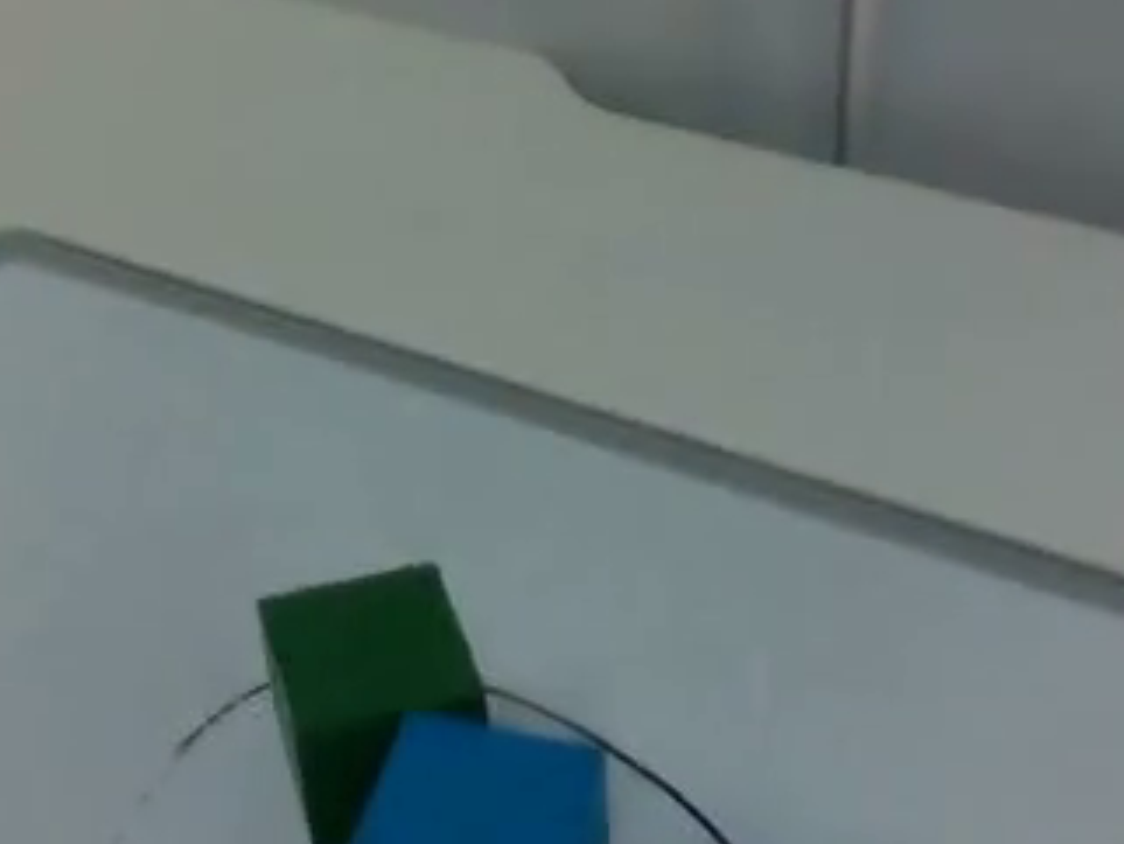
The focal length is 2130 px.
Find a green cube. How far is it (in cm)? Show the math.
Position in the image: (365, 653)
Edge pixels: (280, 731), (479, 675)
Size in the image = sqrt((479 - 280)**2 + (731 - 675)**2) = 207 px
Actual size ~ 5.1 cm
Distance = focal length * actual size / size in the image = 2130 * 5.1 / 207 = 52.5 cm
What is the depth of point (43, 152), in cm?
84.5
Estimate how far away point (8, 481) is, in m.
0.688
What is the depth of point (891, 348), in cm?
68.3
